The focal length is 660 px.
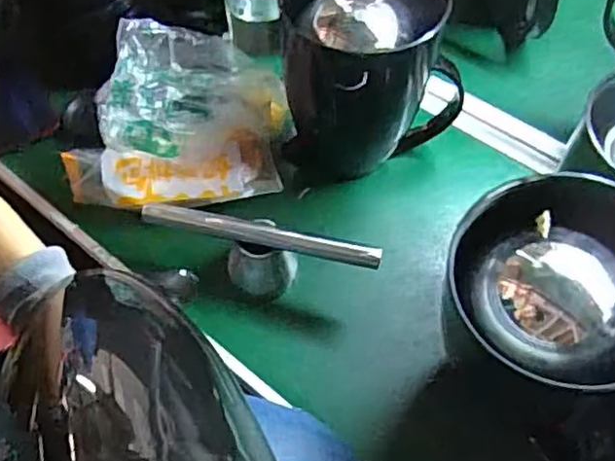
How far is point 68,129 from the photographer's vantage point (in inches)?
26.68

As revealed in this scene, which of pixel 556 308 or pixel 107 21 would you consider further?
pixel 107 21

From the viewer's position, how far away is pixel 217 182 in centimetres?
59.5

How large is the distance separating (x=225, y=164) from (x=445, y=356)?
0.256m

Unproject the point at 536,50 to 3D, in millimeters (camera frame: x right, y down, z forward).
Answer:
(247, -195, 731)

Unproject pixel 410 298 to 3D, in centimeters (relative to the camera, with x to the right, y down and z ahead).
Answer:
(8.8, 5.8, 57.3)

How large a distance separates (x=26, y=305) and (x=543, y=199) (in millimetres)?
318

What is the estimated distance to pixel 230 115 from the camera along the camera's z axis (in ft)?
1.972

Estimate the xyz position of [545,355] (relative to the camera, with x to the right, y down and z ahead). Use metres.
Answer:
(0.138, 0.073, 0.394)

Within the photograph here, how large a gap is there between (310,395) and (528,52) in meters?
0.451

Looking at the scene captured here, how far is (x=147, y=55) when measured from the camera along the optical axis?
565mm

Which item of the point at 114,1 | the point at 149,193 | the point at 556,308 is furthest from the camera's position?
the point at 114,1

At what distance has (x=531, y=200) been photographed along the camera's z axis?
1.340 ft

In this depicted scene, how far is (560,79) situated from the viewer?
0.731 m

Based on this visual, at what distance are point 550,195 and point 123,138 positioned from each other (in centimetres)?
34.1

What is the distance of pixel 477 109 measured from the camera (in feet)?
2.227

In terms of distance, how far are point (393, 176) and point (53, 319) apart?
1.212 feet

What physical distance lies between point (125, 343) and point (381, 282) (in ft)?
0.897

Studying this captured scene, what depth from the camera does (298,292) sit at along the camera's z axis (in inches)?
22.71

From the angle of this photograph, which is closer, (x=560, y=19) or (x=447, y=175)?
(x=447, y=175)

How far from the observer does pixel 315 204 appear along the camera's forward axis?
24.35 inches

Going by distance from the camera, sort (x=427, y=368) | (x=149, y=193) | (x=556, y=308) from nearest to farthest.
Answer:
(x=556, y=308), (x=427, y=368), (x=149, y=193)

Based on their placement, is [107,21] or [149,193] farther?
[107,21]
